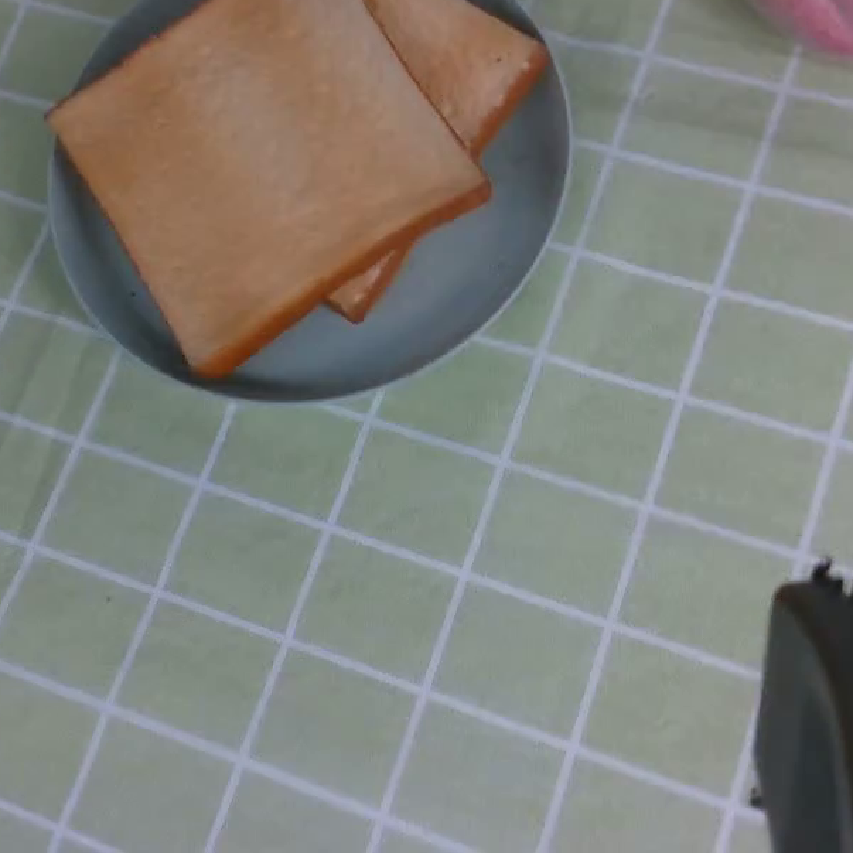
Give me the width of the toasted bread at (265, 150), please. (in meters) Return JSON.
=> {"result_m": 0.111}
What is the true 3D distance from the plate at (334, 355) to the toasted bread at (265, 150) (meters)? Return JSON.
=> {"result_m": 0.073}
Could you estimate how far the plate is from the camera (meters)? Return JSON.
=> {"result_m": 0.439}
